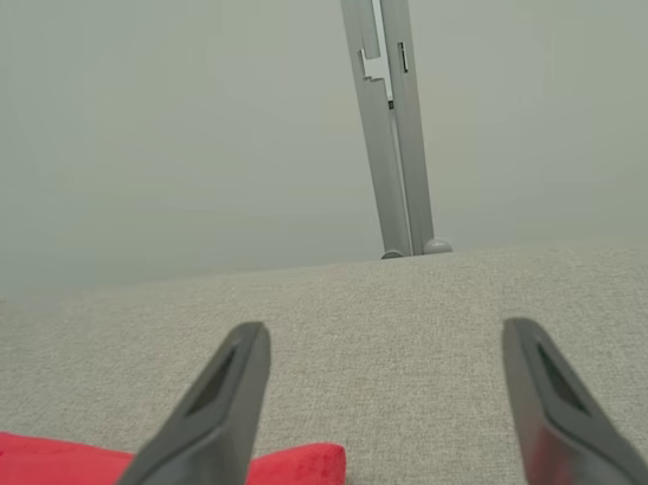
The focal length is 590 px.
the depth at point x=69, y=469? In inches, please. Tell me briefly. 9.8 inches from the camera.
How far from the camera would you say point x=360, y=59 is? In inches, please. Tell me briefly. Around 28.6 inches.
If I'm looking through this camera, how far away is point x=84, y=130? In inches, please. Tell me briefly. Point x=84, y=130 sits about 32.6 inches away.
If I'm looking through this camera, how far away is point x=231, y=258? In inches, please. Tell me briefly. About 34.0 inches from the camera.
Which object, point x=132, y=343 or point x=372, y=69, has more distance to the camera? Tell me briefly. I think point x=372, y=69.
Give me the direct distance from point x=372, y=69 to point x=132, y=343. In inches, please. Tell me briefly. Roughly 18.1 inches.
